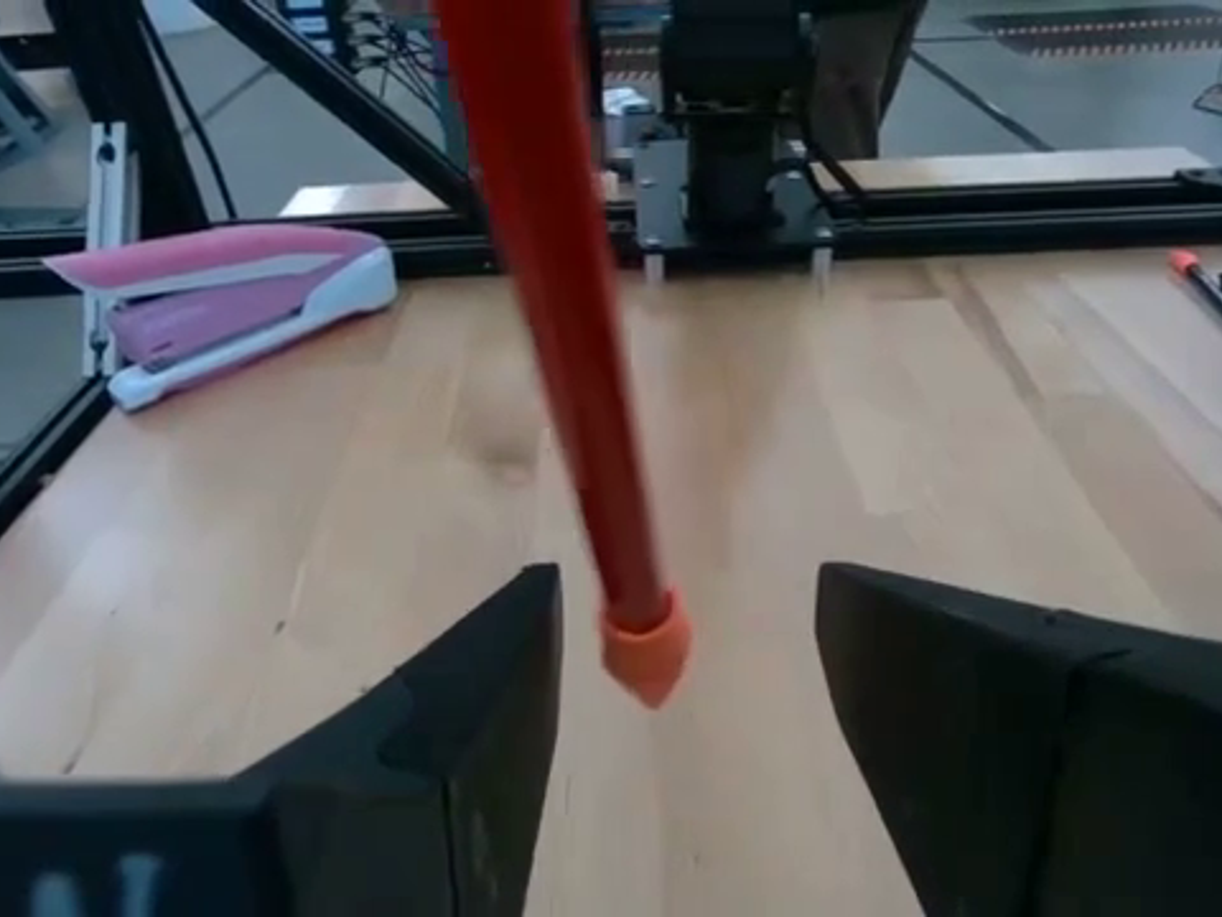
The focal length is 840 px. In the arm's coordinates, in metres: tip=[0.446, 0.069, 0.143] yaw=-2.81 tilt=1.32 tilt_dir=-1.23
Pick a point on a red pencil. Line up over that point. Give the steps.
Red pencil: pixel (510, 39)
Spot straight below the gripper: below the image
Gap right in the image ≈ -0.013 m
Gap up in the image ≈ -0.026 m, ignoring height (the point only appears above the landing spot because of the viewpoint)
Image right, in the arm's axes = (cos(yaw), sin(yaw)) = (cos(-2.81), sin(-2.81)) = (-0.946, -0.326)
Image up, in the arm's axes = (-sin(yaw), cos(yaw)) = (0.326, -0.946)
Move = gap right * image right + gap up * image up = -0.013 * (-0.946, -0.326) + (-0.026) * (0.326, -0.946) = (0.004, 0.029) m
Goal = tip + move = (0.446, 0.069) + (0.004, 0.029) = (0.450, 0.098) m
Distance to move = sqrt(0.004^2 + 0.029^2) = 0.029 m
Already lined up (within 0.02 m)? 0.029 >= 0.02, so no
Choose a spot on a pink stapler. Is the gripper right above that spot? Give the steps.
Pink stapler: pixel (220, 291)
Spot straight below the gripper: below the image
Gap right in the image ≈ -0.232 m
Gap up in the image ≈ 0.333 m
Image right, in the arm's axes = (cos(yaw), sin(yaw)) = (cos(-2.81), sin(-2.81)) = (-0.946, -0.326)
Image up, in the arm's axes = (-sin(yaw), cos(yaw)) = (0.326, -0.946)
Move = gap right * image right + gap up * image up = -0.232 * (-0.946, -0.326) + 0.333 * (0.326, -0.946) = (0.328, -0.239) m
Goal = tip + move = (0.446, 0.069) + (0.328, -0.239) = (0.774, -0.170) m
Distance to move = sqrt(0.328^2 + (-0.239)^2) = 0.406 m
Lined up (within 0.02 m)? 0.406 >= 0.02, so no
